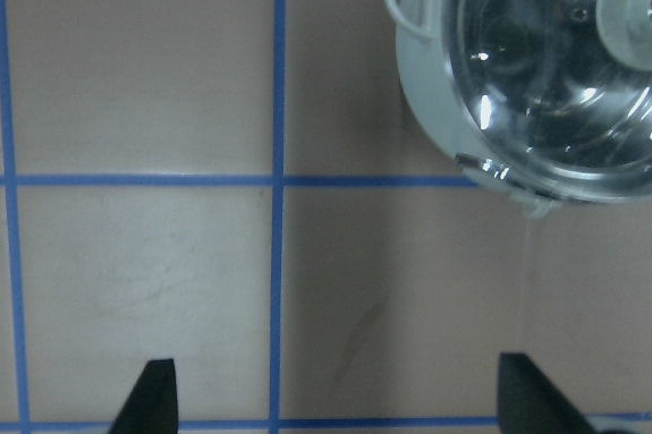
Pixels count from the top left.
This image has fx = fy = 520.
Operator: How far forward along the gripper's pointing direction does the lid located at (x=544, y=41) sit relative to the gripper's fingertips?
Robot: Looks like 0.247 meters.
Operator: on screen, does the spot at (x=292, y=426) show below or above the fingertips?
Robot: The spot at (x=292, y=426) appears below the fingertips in the picture.
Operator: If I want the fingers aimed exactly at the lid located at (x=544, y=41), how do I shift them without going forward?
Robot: Move 0.177 meters right and 0.136 meters up.
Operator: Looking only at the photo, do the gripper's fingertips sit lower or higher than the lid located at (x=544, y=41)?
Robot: The gripper's fingertips are lower in the photo.
